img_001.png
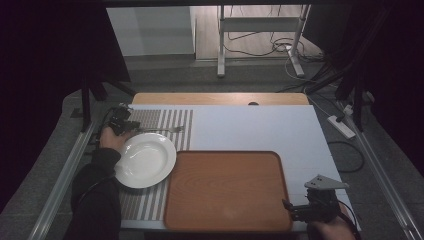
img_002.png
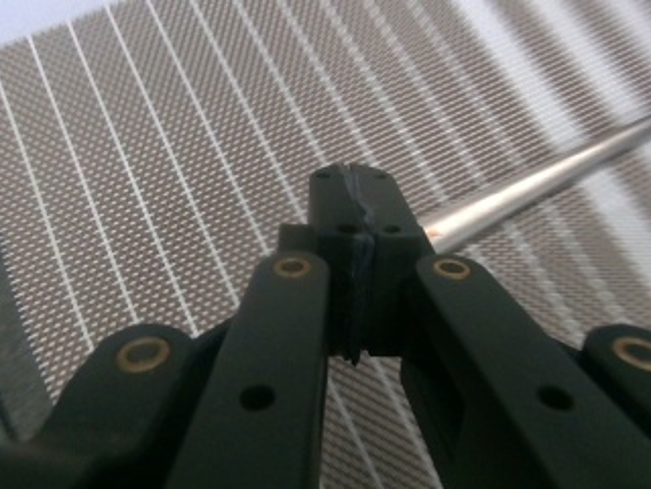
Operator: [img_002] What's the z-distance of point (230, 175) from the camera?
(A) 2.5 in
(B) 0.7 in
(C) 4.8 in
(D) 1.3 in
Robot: C
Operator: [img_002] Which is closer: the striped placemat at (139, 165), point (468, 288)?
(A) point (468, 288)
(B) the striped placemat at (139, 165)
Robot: A
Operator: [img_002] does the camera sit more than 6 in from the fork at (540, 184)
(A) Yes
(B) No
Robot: B
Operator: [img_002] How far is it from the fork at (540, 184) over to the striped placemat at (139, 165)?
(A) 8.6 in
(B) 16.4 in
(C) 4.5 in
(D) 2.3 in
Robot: C
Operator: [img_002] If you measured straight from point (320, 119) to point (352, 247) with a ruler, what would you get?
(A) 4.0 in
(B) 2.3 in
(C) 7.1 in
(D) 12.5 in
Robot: B
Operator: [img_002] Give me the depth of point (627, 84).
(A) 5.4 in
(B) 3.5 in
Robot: A
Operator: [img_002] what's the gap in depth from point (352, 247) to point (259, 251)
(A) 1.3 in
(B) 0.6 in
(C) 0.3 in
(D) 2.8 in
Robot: A
